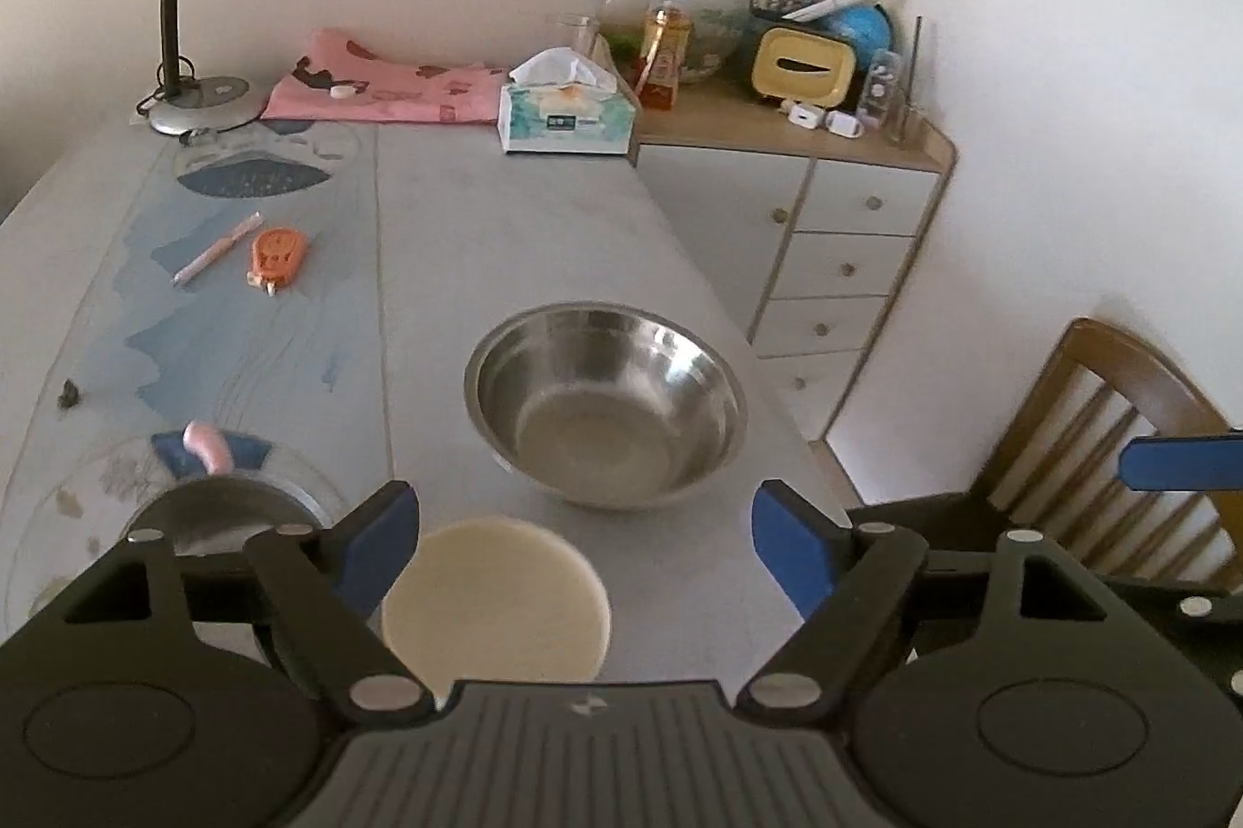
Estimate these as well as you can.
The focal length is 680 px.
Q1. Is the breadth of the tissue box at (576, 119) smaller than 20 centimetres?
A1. Yes

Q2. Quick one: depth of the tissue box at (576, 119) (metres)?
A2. The depth is 0.817 metres.

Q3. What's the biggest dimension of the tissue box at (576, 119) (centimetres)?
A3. Best guess, 16.9 centimetres.

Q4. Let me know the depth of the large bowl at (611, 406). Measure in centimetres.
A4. It's 50.6 centimetres away.

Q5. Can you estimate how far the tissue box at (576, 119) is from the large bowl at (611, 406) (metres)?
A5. The distance is about 0.445 metres.

